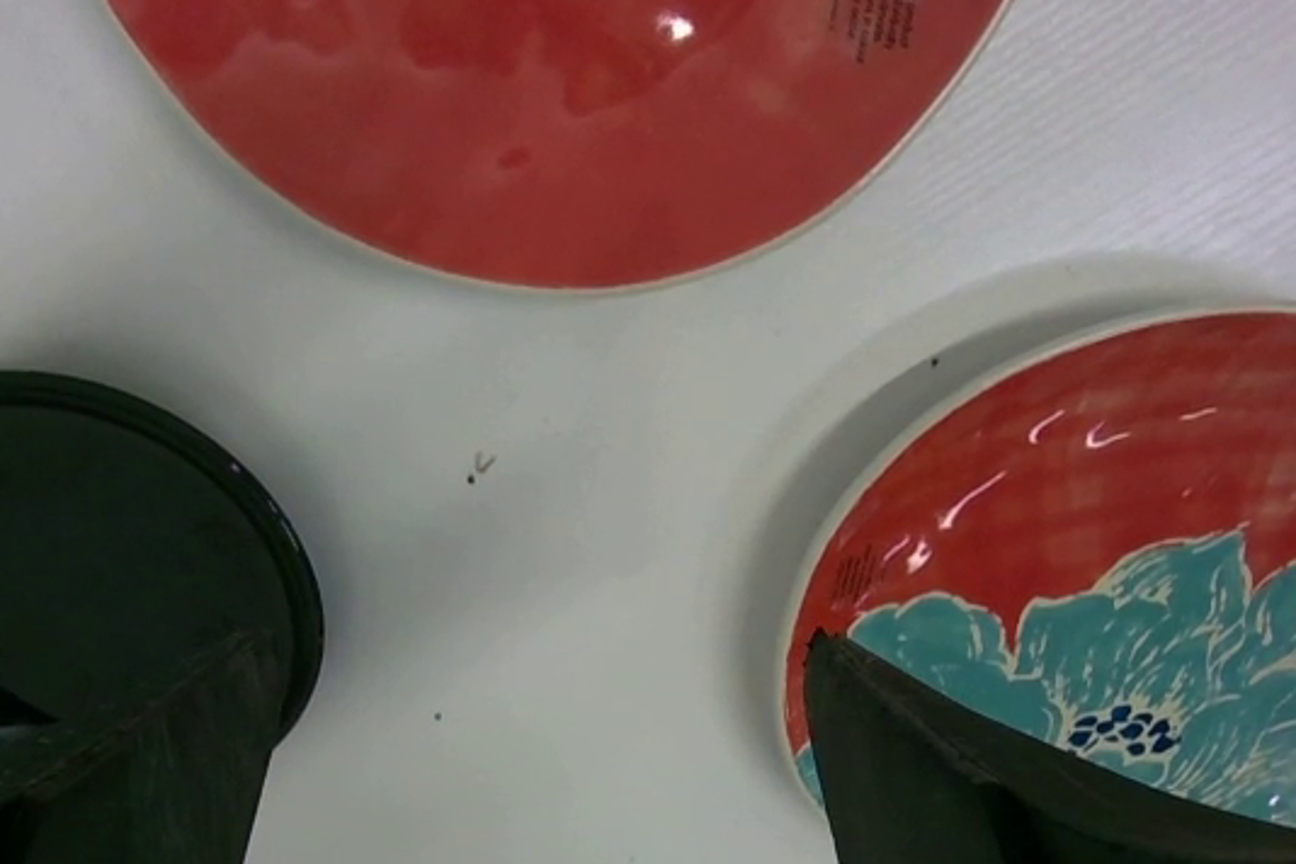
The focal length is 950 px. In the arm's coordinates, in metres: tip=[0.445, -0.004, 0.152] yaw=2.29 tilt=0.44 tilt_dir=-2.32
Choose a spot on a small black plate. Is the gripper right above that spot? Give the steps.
Small black plate: pixel (35, 542)
Spot straight below the gripper: (579, 401)
Offset right in the image ≈ -0.162 m
Offset up in the image ≈ -0.040 m
Image right, in the arm's axes = (cos(yaw), sin(yaw)) = (cos(2.29), sin(2.29)) = (-0.659, 0.752)
Image up, in the arm's axes = (-sin(yaw), cos(yaw)) = (-0.752, -0.659)
Move = offset right × image right + offset up × image up = -0.162 × (-0.659, 0.752) + (-0.040) × (-0.752, -0.659) = (0.137, -0.095) m
Goal = tip + move = (0.445, -0.004) + (0.137, -0.095) = (0.582, -0.099) m
Distance to move = √(0.137² + (-0.095)²) = 0.167 m
Lined up (within 0.02 m)? 0.167 ≥ 0.02, so no
